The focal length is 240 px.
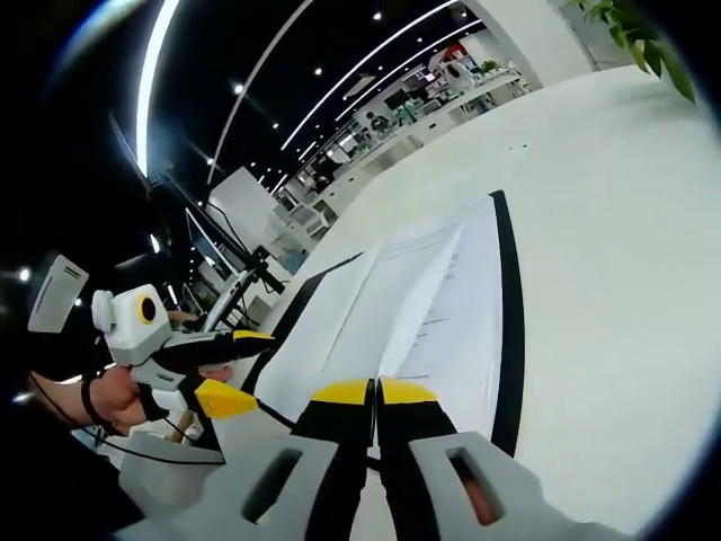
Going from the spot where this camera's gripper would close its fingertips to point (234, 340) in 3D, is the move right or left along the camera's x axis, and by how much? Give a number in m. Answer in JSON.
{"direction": "left", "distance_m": 0.147}

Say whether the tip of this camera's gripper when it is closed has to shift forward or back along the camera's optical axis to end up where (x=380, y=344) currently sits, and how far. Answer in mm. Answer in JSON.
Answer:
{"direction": "forward", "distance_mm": 94}

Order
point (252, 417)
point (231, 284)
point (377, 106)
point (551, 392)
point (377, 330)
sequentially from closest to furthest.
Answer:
1. point (551, 392)
2. point (377, 330)
3. point (252, 417)
4. point (231, 284)
5. point (377, 106)

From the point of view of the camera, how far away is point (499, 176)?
0.975 feet

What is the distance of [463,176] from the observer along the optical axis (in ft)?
1.270

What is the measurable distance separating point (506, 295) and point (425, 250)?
5.48 inches

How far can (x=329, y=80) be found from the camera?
3739mm

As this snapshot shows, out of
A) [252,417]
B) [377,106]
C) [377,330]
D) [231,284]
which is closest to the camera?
[377,330]

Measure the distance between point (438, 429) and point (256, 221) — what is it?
4.760 m

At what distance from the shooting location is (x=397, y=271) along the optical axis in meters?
0.298

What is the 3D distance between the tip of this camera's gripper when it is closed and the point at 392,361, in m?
0.069

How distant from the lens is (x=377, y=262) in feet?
1.178

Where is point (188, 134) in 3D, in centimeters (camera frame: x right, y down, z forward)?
(-270.2, -210.5, 229.8)

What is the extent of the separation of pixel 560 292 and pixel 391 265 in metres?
0.221

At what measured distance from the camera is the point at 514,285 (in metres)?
0.164

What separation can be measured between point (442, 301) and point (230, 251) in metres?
0.728

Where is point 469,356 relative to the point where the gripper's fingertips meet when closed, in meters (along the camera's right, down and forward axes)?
(0.064, -0.006, 0.021)

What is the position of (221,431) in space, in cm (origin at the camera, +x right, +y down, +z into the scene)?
(-29.4, 30.8, 32.8)

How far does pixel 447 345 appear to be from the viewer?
0.166 meters

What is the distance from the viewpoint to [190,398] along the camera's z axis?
0.125 meters

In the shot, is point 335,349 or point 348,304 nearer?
point 335,349

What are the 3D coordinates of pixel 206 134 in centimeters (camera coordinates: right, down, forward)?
(-262.2, -226.9, 265.4)

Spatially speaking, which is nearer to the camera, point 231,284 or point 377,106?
point 231,284

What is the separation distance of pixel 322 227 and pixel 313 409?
3.410 metres

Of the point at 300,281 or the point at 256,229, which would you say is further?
the point at 256,229

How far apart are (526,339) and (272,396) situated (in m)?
0.319

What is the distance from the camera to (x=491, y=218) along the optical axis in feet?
0.781
